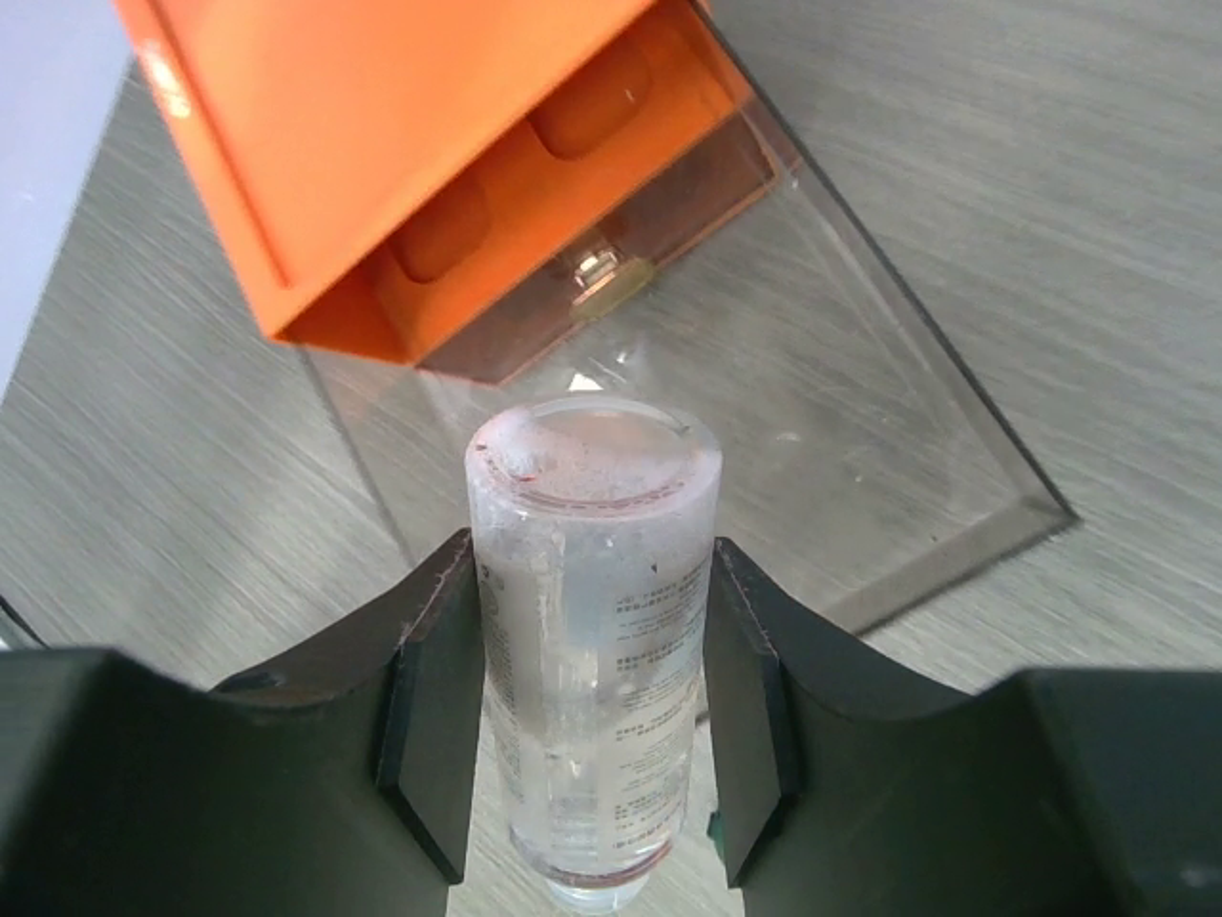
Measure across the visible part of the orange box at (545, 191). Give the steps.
True size ≈ 21.3 cm
Opposite edges: (199, 191), (758, 191)
Size in pixels = 758 - 199 = 559 px
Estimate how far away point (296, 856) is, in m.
0.062
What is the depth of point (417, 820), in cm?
8.6
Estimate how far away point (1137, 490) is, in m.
0.269
